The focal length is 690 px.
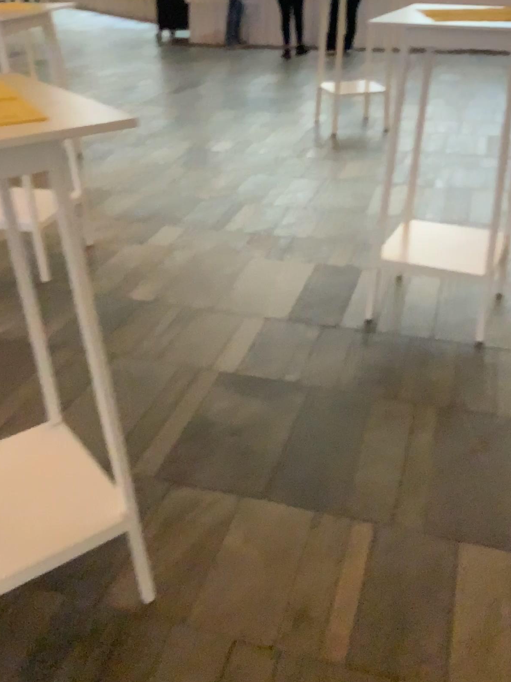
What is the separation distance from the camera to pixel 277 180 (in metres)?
4.61

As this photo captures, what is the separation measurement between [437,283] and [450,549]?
5.35ft

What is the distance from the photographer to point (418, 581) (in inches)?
70.4

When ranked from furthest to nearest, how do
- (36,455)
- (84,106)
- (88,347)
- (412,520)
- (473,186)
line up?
(473,186)
(412,520)
(36,455)
(88,347)
(84,106)

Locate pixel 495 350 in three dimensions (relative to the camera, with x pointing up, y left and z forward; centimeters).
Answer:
(-4, -95, 273)

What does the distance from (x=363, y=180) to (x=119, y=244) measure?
1.77 metres

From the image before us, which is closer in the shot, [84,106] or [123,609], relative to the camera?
[84,106]

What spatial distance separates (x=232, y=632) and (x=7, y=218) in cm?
114

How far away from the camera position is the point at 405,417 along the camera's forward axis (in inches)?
93.6

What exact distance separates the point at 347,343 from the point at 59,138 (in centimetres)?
183

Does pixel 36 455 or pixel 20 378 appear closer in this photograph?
pixel 36 455

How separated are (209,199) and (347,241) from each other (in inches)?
41.8

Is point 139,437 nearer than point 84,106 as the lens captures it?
No

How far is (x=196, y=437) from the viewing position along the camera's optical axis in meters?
2.31

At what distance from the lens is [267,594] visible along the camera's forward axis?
1763 mm

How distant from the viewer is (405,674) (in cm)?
157

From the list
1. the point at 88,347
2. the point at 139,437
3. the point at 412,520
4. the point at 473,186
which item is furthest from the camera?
the point at 473,186

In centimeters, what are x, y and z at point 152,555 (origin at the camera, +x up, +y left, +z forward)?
(-57, 28, 188)

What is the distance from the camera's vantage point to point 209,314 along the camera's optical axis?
302 cm

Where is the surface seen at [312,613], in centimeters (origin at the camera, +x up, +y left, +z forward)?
(-66, -14, 171)

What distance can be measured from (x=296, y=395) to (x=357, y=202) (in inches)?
80.3

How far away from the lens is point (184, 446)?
2264mm

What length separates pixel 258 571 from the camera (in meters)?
1.83
